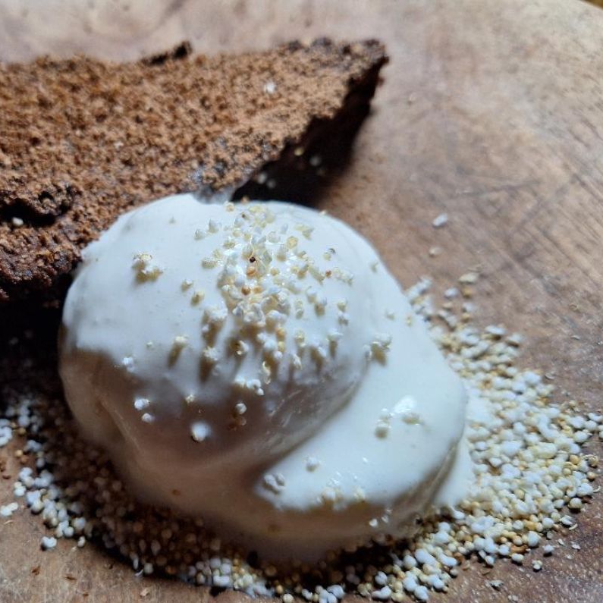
Along the viewing direction, how far away is the scoop of vanilla ice cream? Answer: 6.4 inches
Is the camera more than 4 inches away from the chocolate cake slice? True or false? Answer: True
What's the depth to the surface at [422, 379]? Answer: 6.9 inches
distance the chocolate cake slice at pixel [51, 167] and the scoop of vanilla ice cream at pixel [259, 372] Answer: 2.1 inches
Work out how far the surface at [561, 345] is from the camera's viewpoint. Answer: 7.3 inches
